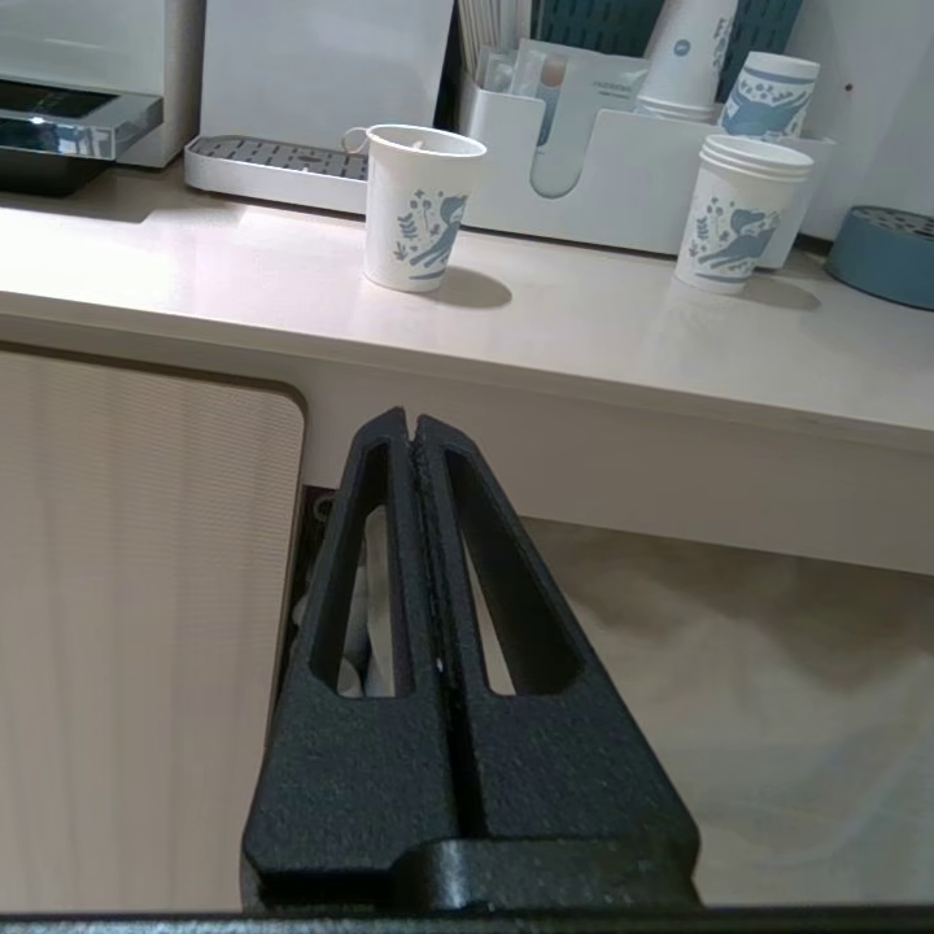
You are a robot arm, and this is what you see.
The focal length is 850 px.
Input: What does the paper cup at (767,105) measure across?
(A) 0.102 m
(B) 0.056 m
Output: B
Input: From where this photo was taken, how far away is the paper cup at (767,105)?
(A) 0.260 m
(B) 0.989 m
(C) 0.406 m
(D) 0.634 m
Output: D
